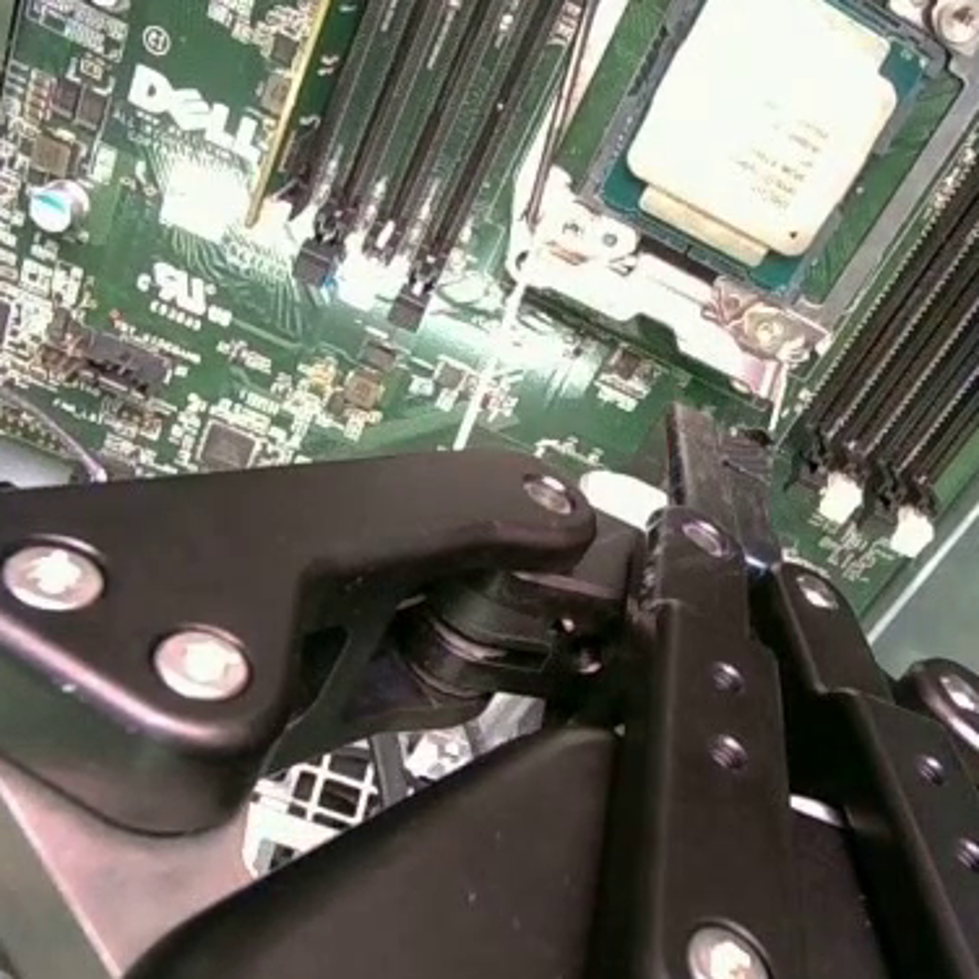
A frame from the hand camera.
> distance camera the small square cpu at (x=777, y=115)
Approximately 19.8 centimeters.
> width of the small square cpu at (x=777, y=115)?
Approximately 4.2 centimeters.
